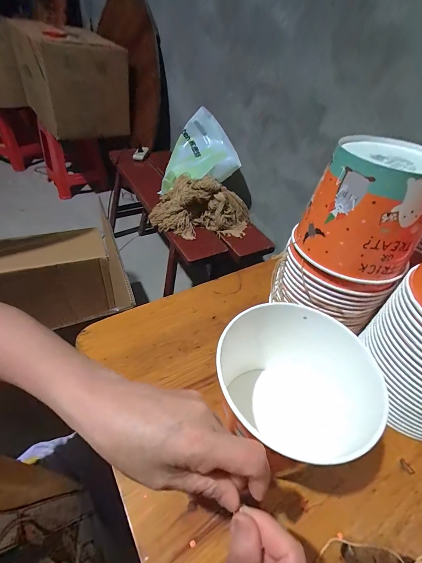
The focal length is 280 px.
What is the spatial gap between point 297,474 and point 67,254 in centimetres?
91.2

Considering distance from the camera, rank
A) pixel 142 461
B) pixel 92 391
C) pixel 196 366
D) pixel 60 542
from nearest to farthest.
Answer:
pixel 142 461 < pixel 92 391 < pixel 60 542 < pixel 196 366

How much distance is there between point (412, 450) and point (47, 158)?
2344mm

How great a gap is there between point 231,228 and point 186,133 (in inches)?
18.33

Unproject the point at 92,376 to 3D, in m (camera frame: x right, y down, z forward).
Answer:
(-0.096, 0.077, 0.223)

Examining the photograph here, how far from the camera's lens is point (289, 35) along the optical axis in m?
0.804

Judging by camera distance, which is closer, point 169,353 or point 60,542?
point 60,542

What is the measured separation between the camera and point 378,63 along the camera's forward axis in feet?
2.349

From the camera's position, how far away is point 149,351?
0.420 m

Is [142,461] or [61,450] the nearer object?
[142,461]

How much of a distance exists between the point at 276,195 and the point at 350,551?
1.074 metres

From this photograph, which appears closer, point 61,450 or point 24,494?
point 24,494

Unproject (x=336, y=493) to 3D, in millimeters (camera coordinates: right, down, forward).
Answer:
(143, 241, 314)

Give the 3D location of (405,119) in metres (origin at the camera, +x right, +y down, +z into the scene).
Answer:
(0.539, -0.448, 0.765)

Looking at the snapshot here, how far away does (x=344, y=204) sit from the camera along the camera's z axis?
1.056 ft

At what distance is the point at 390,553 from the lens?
27.8cm

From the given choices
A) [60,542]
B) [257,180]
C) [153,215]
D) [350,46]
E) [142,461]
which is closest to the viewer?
[142,461]

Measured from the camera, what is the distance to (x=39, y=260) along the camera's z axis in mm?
911

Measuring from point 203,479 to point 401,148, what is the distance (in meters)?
0.407

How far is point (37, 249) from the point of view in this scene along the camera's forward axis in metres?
0.964

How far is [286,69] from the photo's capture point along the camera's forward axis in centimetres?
86.2

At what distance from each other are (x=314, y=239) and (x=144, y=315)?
296mm

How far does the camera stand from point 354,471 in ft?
1.087
